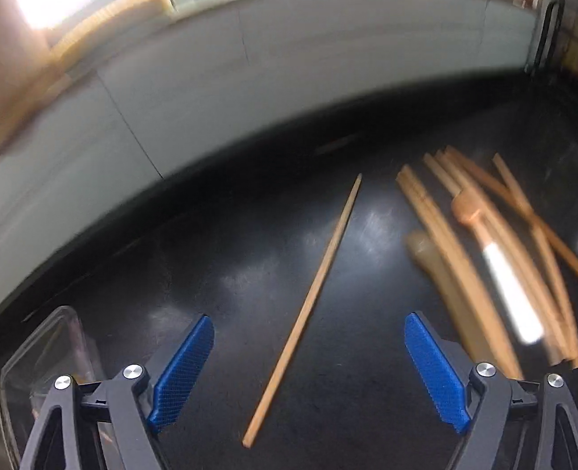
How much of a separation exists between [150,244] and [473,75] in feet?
1.54

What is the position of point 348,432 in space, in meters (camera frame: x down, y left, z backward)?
(0.129, -0.037, -0.141)

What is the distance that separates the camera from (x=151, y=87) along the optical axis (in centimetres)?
17.1

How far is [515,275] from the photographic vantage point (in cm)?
16.7

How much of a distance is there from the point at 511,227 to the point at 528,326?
0.314 feet

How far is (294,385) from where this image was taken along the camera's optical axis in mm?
166

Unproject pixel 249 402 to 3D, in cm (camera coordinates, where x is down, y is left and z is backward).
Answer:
(11.6, 2.9, -16.3)

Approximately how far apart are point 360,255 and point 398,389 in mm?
105

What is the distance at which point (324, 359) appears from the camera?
0.17m

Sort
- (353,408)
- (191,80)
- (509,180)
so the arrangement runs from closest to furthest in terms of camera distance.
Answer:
1. (353,408)
2. (191,80)
3. (509,180)

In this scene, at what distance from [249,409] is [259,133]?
235 millimetres

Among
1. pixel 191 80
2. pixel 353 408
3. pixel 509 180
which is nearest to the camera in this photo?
pixel 353 408

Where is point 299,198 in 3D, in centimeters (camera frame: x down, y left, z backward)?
(-3.3, -0.9, -24.8)

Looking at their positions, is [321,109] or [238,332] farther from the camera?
[321,109]

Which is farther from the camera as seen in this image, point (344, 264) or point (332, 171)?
point (332, 171)

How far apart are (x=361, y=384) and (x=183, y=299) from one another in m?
0.15

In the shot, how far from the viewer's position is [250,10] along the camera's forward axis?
0.510ft

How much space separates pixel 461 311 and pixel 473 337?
22mm

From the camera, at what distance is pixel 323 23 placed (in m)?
0.18

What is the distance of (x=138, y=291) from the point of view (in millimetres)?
225

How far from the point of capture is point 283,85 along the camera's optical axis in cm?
22.2

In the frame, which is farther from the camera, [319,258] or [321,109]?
[321,109]

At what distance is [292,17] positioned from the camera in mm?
171
